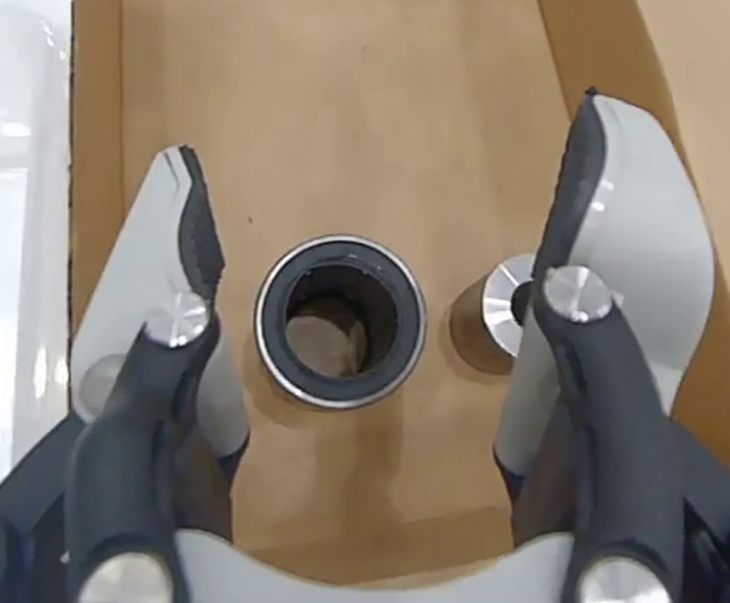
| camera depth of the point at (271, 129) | 28.7 cm |
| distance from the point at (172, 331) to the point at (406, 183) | 20.8 cm |
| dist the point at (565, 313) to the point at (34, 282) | 14.3 cm |
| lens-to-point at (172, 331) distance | 9.2 cm |
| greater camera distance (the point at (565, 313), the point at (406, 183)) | the point at (406, 183) |
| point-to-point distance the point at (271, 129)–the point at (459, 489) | 16.5 cm |
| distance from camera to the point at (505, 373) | 27.6 cm |
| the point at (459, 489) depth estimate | 27.2 cm |
